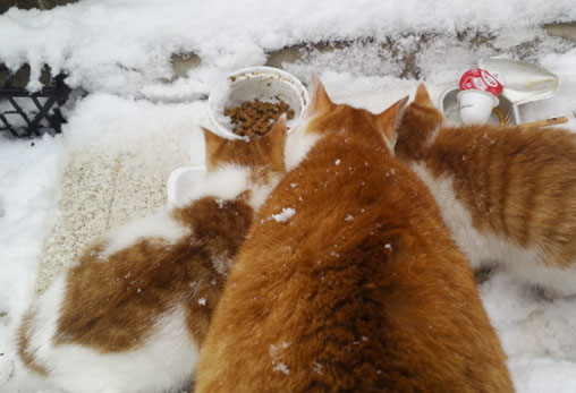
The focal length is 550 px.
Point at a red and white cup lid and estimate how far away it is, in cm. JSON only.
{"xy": [481, 82], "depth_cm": 77.5}
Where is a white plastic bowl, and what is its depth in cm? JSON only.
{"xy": [252, 91], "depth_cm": 80.0}
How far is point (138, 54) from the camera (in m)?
0.835
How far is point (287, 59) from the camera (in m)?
0.861
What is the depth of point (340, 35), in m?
0.873
